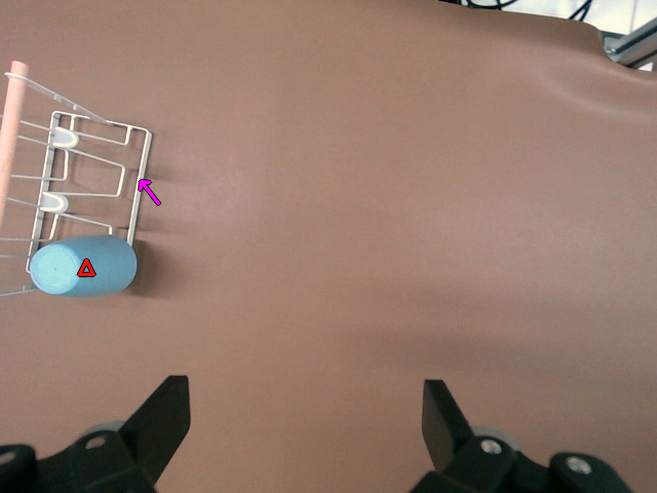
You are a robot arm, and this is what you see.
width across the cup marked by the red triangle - 66 mm
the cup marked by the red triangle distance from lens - 416 mm
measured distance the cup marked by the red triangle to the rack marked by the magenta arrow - 183 mm
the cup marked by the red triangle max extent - 118 mm
